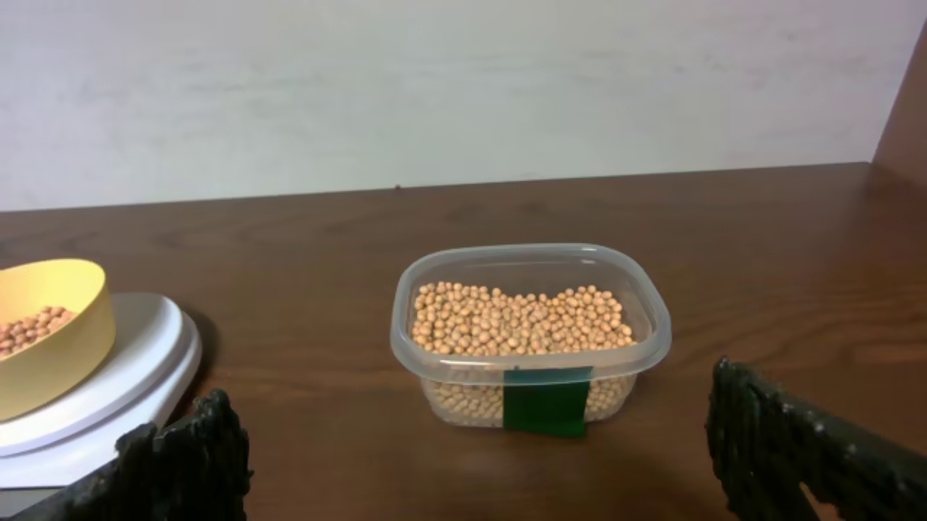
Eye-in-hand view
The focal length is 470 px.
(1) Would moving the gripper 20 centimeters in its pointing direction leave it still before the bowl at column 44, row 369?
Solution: No.
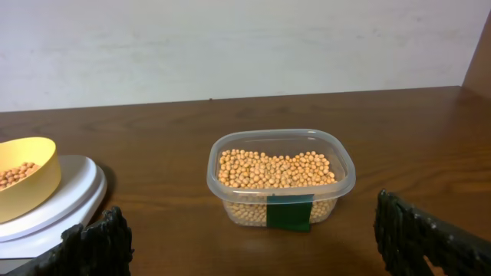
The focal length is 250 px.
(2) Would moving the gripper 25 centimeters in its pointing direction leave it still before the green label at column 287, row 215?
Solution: No.
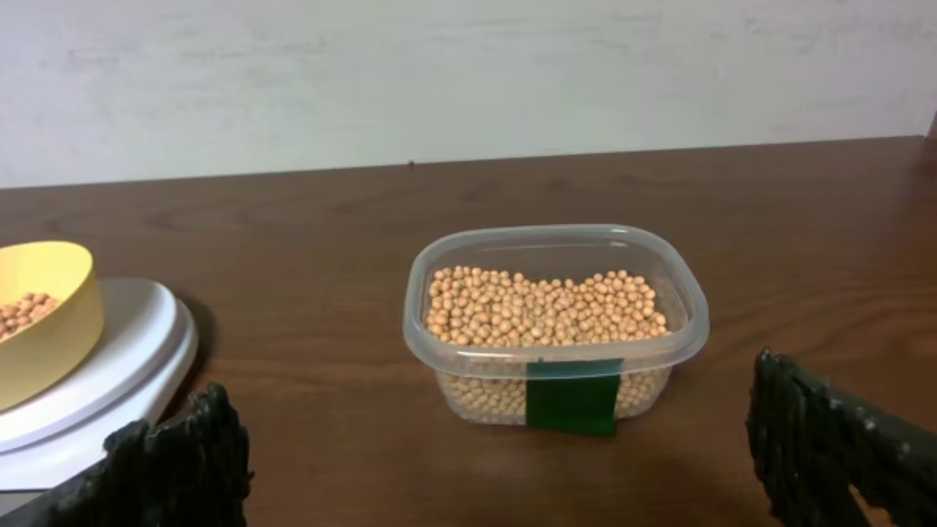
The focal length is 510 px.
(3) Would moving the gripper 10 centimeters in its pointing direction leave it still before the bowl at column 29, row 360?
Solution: Yes.
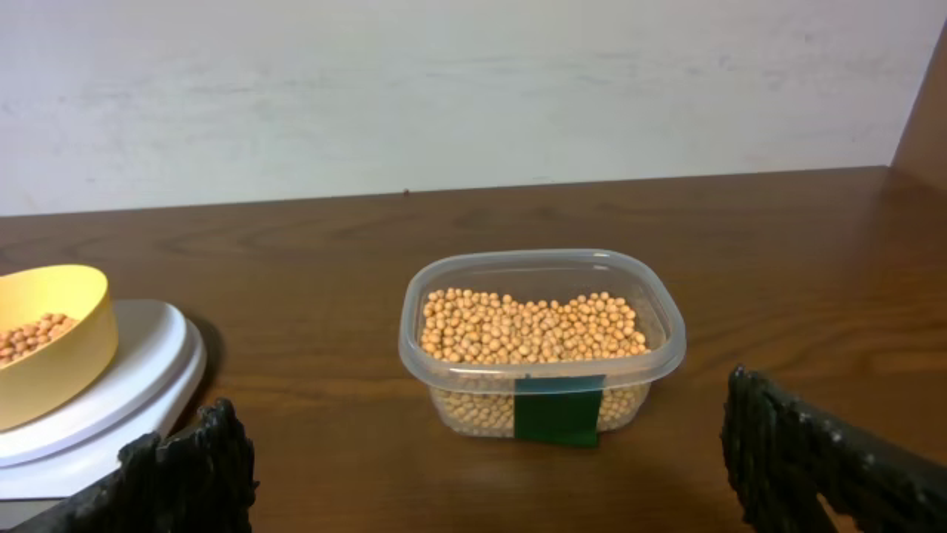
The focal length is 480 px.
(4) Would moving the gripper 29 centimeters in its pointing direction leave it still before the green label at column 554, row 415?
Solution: No.
